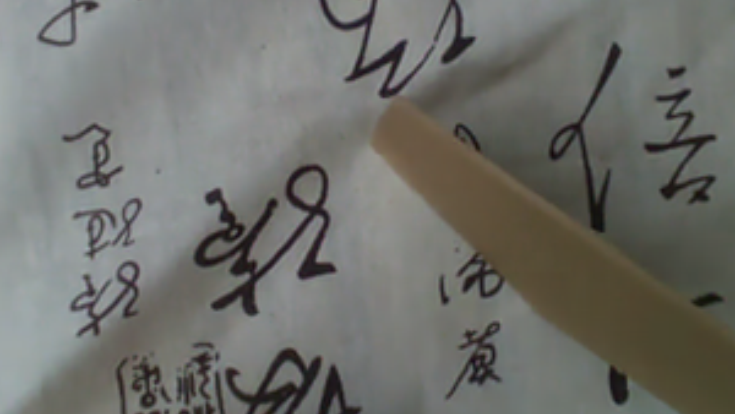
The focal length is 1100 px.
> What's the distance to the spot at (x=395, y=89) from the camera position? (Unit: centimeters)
Depth: 30 centimeters.
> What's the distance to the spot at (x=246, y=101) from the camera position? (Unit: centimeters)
Depth: 30 centimeters.
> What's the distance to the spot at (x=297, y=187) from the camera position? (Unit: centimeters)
Depth: 30 centimeters.
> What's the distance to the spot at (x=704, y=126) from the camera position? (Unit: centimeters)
Depth: 30 centimeters.
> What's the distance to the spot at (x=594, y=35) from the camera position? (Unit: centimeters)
Depth: 30 centimeters.
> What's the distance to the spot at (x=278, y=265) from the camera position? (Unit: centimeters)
Depth: 30 centimeters.
